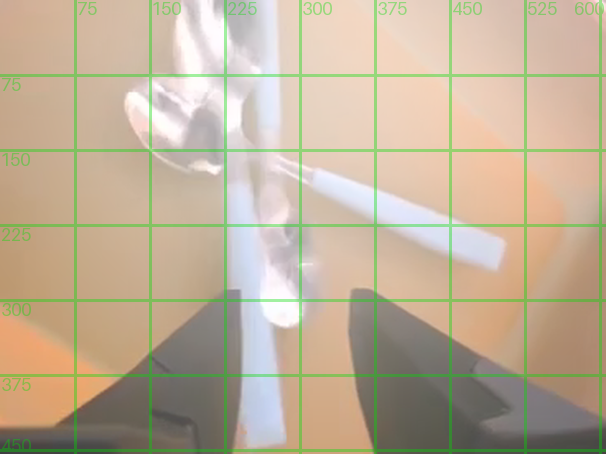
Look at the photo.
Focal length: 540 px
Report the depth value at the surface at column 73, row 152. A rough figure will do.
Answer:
roughly 7 inches
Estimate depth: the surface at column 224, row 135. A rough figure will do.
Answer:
roughly 7 inches
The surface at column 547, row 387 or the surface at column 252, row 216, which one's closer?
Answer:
the surface at column 252, row 216
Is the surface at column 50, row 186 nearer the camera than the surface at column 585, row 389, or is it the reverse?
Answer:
the surface at column 50, row 186
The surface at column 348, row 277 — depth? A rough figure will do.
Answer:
roughly 8 inches
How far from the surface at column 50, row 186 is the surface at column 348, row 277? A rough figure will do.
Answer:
roughly 4 inches
